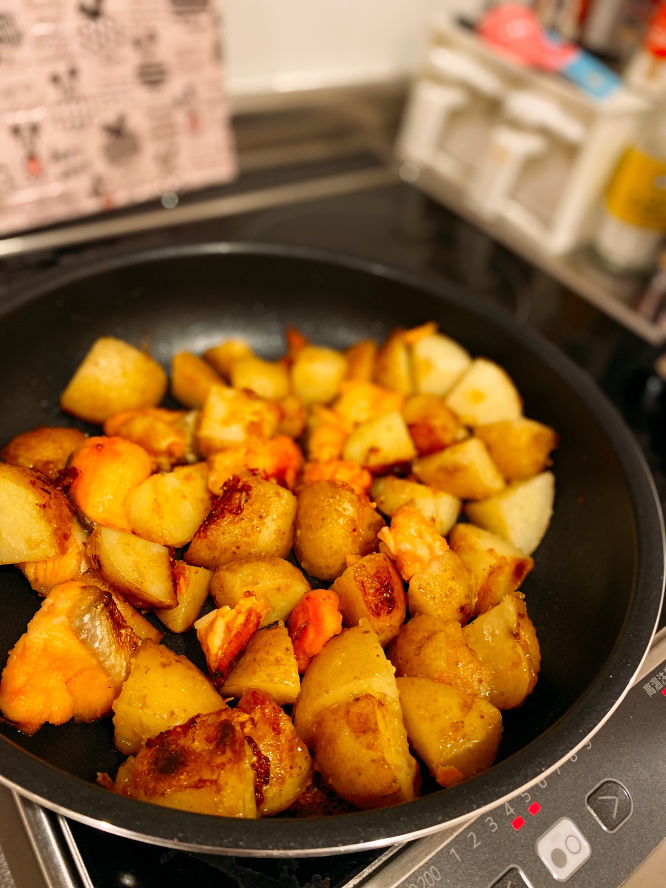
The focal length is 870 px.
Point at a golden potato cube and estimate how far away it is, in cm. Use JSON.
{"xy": [343, 677], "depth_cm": 28.0}
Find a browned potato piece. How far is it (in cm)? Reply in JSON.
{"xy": [199, 767], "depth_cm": 25.4}
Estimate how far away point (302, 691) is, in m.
0.288
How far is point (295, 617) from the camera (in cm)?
30.9
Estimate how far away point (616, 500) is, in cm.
33.7
